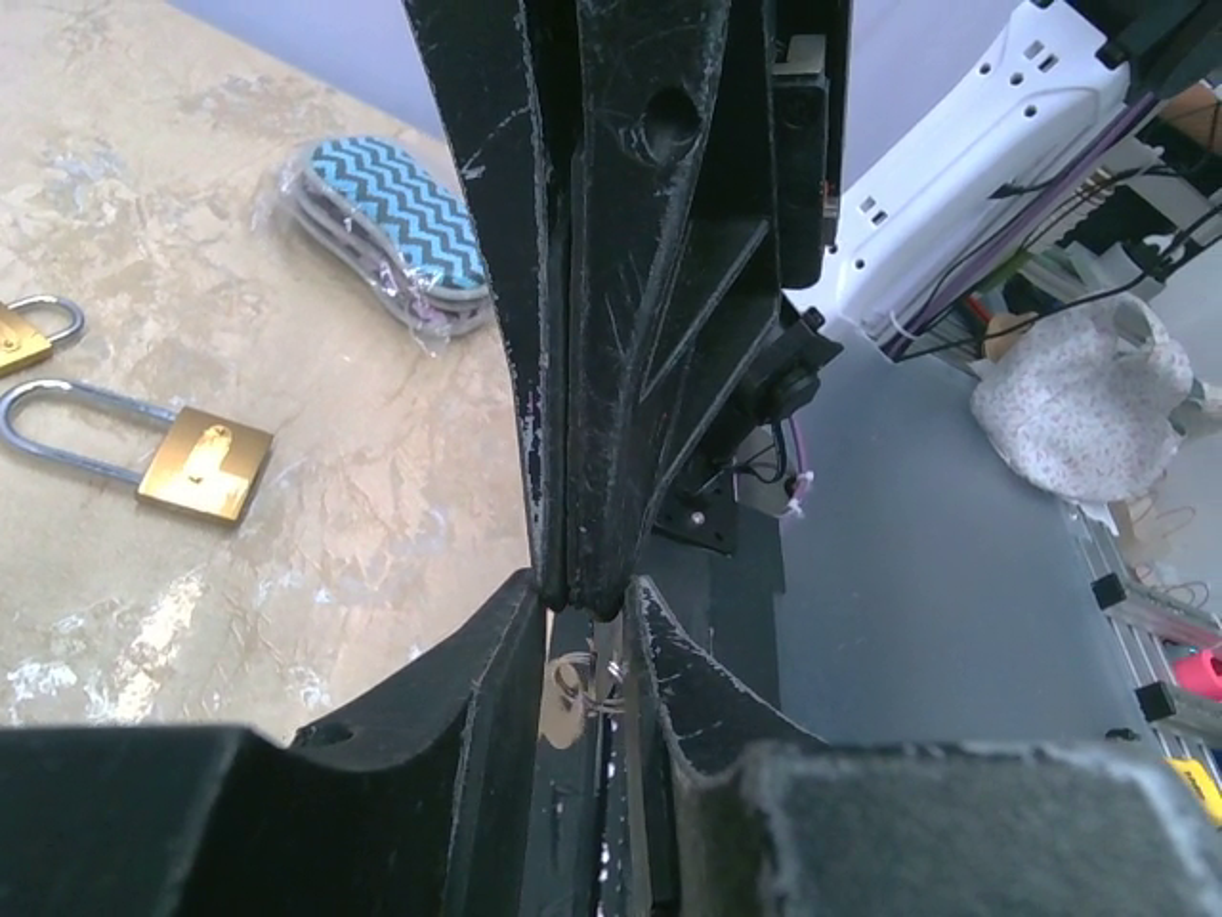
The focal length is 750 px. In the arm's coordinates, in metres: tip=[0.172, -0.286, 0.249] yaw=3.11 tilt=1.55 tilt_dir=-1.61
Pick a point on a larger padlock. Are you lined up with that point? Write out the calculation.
Larger padlock: pixel (210, 459)
Spot straight below the gripper: (582, 587)
Offset right in the picture ≈ -0.111 m
Offset up in the picture ≈ 0.165 m
Picture right, in the arm's axes = (cos(yaw), sin(yaw)) = (cos(3.11), sin(3.11)) = (-1.000, 0.032)
Picture up, in the arm's axes = (-sin(yaw), cos(yaw)) = (-0.032, -1.000)
Move = offset right · picture right + offset up · picture up = -0.111 · (-1.000, 0.032) + 0.165 · (-0.032, -1.000) = (0.106, -0.169) m
Goal = tip + move = (0.172, -0.286) + (0.106, -0.169) = (0.278, -0.455) m
Distance to move = √(0.106² + (-0.169)²) = 0.199 m
Lined up (within 0.02 m)? 0.199 ≥ 0.02, so no
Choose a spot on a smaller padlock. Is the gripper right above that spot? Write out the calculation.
Smaller padlock: pixel (27, 344)
Spot straight below the gripper: (582, 587)
Offset right in the picture ≈ -0.208 m
Offset up in the picture ≈ 0.204 m
Picture right, in the arm's axes = (cos(yaw), sin(yaw)) = (cos(3.11), sin(3.11)) = (-1.000, 0.032)
Picture up, in the arm's axes = (-sin(yaw), cos(yaw)) = (-0.032, -1.000)
Move = offset right · picture right + offset up · picture up = -0.208 · (-1.000, 0.032) + 0.204 · (-0.032, -1.000) = (0.201, -0.211) m
Goal = tip + move = (0.172, -0.286) + (0.201, -0.211) = (0.373, -0.497) m
Distance to move = √(0.201² + (-0.211)²) = 0.291 m
Lined up (within 0.02 m)? 0.291 ≥ 0.02, so no
